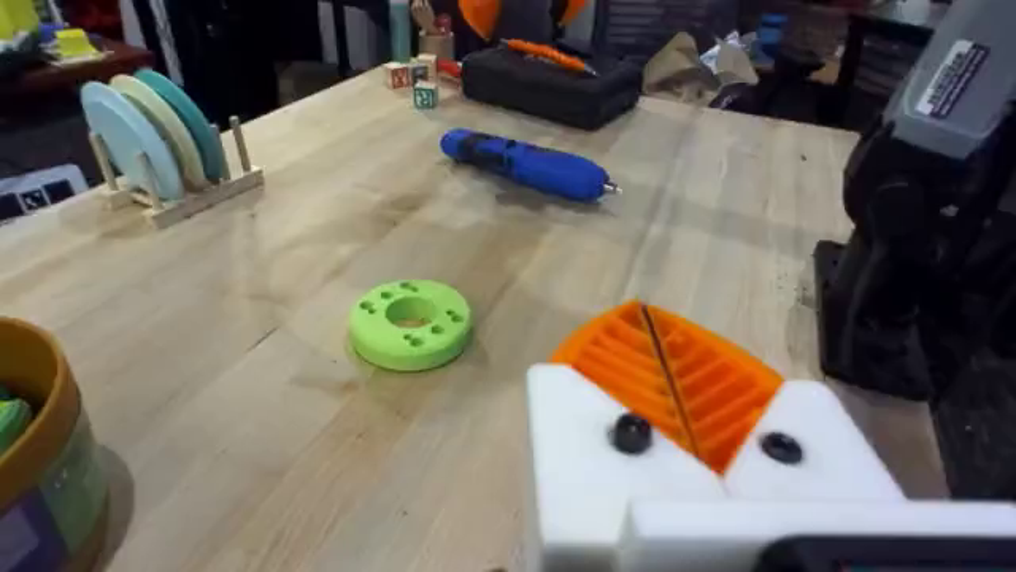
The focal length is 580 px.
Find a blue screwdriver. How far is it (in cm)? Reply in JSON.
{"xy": [559, 173], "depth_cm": 60.0}
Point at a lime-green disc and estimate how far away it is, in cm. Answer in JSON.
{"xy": [410, 318], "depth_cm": 43.6}
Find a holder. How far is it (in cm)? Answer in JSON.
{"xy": [164, 212], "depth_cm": 53.6}
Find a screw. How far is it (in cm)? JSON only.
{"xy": [632, 431], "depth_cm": 10.6}
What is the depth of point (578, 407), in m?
0.118
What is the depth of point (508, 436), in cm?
35.9
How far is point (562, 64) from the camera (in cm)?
82.6
